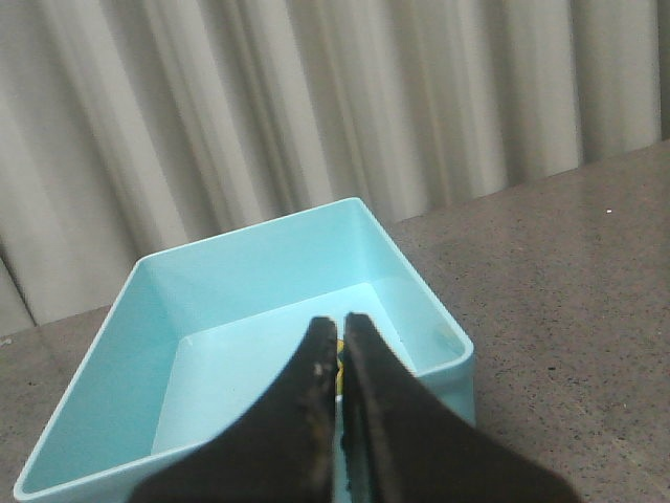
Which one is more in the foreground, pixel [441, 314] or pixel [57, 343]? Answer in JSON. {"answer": "pixel [441, 314]"}
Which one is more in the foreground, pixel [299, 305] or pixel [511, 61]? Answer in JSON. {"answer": "pixel [299, 305]"}
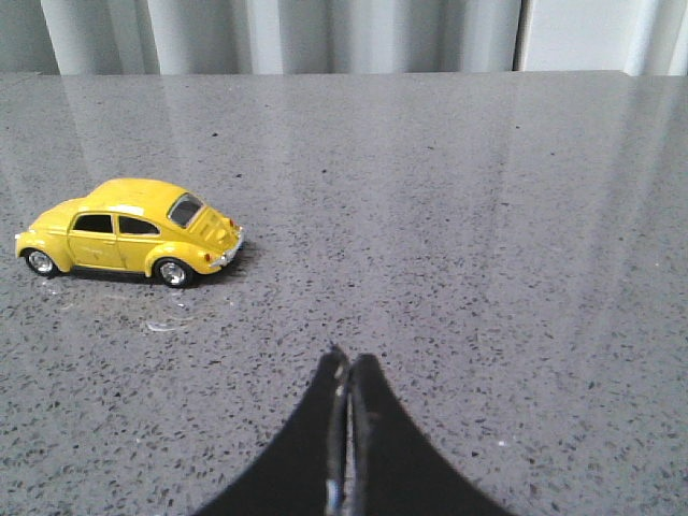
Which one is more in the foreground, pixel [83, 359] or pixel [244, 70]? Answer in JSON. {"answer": "pixel [83, 359]"}
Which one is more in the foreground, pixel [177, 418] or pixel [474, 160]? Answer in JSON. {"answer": "pixel [177, 418]"}
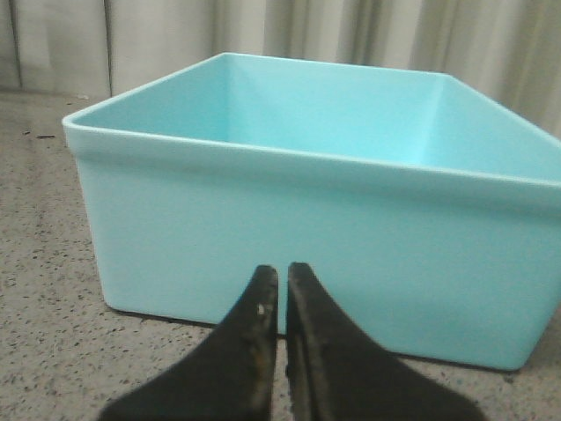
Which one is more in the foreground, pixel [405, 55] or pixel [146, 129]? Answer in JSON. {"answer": "pixel [146, 129]"}
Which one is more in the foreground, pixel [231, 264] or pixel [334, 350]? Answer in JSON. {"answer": "pixel [334, 350]"}
